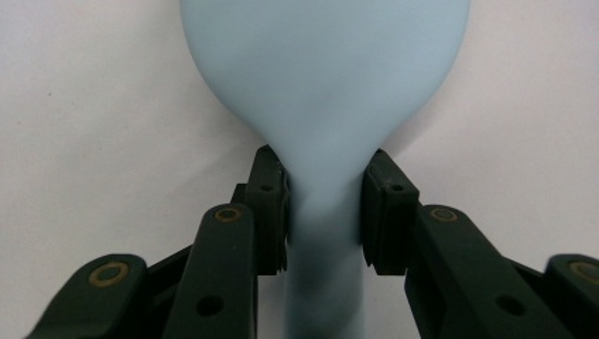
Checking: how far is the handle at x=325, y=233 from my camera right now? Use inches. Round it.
3
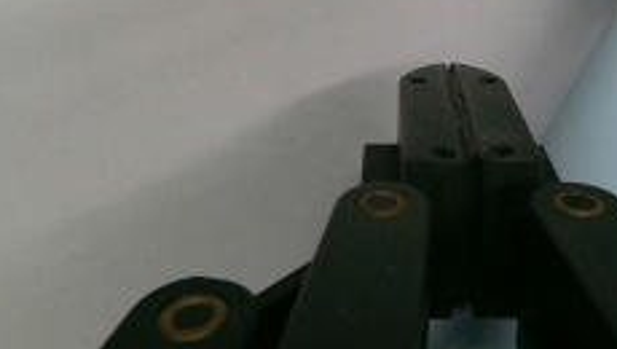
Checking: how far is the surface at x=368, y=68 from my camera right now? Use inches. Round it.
5
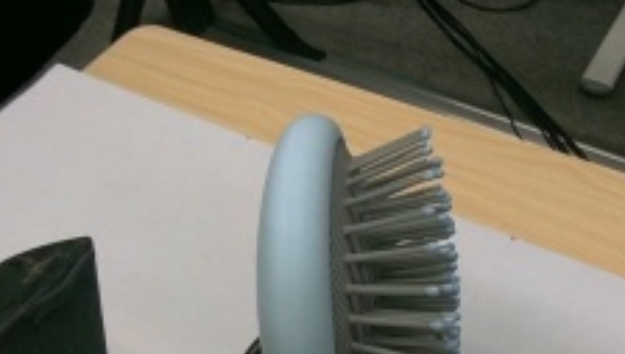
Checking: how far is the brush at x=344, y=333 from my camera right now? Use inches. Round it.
5
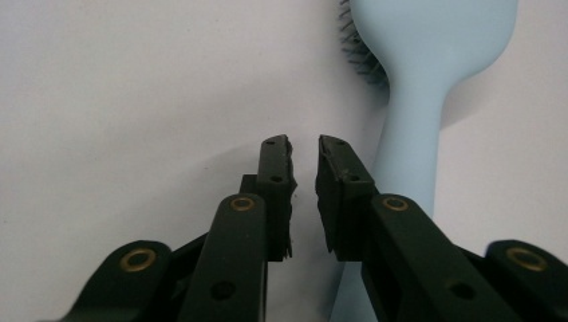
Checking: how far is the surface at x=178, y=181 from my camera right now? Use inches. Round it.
5
